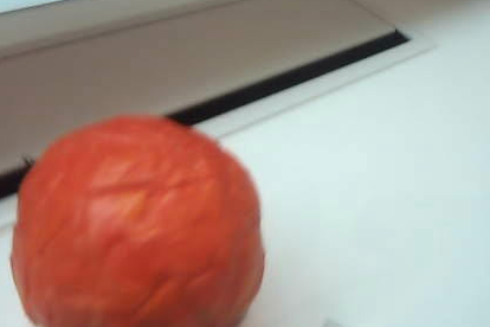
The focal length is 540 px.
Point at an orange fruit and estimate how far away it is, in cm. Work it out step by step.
Location: (139, 251)
Endpoints: (13, 242), (260, 242)
Apparent span = 260 - 13 = 247 px
Real span ≈ 6.6 cm
Distance from the camera = focal length * real span / apparent span = 540 * 6.6 / 247 = 14.4 cm
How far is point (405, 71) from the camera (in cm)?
33.3
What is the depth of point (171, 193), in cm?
13.9
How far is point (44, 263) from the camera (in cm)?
13.5
